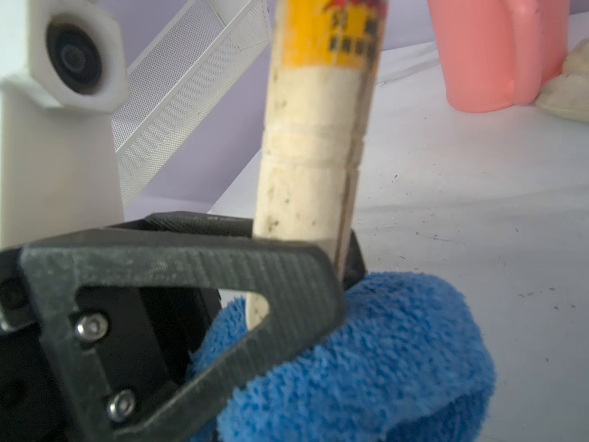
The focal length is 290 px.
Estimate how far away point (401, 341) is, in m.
0.062
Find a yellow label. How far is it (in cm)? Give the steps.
Pixel: (334, 29)
Opposite edges: (284, 28), (382, 32)
Size in the image = √((382 - 284)² + (32 - 28)²) = 98 px
Actual size ≈ 1.9 cm
Distance from the camera = focal length · actual size / size in the image = 290 · 1.9 / 98 = 5.6 cm
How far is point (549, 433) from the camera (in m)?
0.155
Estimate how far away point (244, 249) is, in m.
0.061
